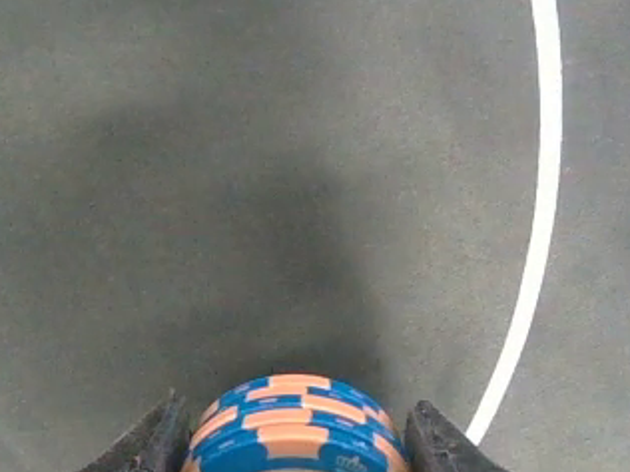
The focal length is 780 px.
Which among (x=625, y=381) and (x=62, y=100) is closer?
(x=62, y=100)

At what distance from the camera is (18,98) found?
137 millimetres

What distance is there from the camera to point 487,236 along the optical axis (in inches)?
6.23

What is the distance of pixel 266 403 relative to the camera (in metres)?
0.123

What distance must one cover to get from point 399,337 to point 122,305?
0.188ft

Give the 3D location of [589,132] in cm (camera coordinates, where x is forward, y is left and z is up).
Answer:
(15.3, -5.3, 2.0)

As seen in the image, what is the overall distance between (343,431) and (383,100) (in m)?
0.062

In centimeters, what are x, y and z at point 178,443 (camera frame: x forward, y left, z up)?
(12.6, 2.3, -3.4)

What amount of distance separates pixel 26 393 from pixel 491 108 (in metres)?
0.108

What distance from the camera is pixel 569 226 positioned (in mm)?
160

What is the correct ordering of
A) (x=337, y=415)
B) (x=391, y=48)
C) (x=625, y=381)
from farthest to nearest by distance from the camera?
(x=625, y=381)
(x=391, y=48)
(x=337, y=415)

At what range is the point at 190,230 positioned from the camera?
149 millimetres

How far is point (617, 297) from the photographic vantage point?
0.167 metres

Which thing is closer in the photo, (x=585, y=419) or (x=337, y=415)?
(x=337, y=415)

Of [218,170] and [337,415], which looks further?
[218,170]

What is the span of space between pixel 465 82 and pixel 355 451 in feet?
0.233

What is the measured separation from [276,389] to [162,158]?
4.7 cm

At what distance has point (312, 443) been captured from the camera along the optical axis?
0.373ft

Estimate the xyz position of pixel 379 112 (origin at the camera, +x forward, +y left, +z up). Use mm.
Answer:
(146, -12, 22)

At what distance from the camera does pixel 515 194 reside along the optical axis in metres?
0.156

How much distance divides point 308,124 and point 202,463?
0.210ft

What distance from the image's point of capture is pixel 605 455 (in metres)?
0.182

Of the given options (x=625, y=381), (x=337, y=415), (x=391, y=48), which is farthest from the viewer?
(x=625, y=381)
